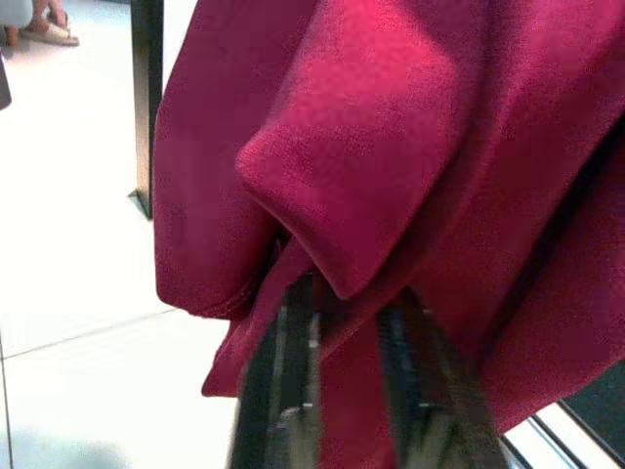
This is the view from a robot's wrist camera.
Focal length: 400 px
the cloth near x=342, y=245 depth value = 2.8 inches
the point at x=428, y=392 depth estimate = 2.6 inches
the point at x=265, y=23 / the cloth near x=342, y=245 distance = 2.3 inches
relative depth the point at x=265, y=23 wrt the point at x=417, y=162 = 1.0 inches
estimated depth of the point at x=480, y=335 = 3.9 inches
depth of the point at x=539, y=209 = 3.2 inches
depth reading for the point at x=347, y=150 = 2.7 inches
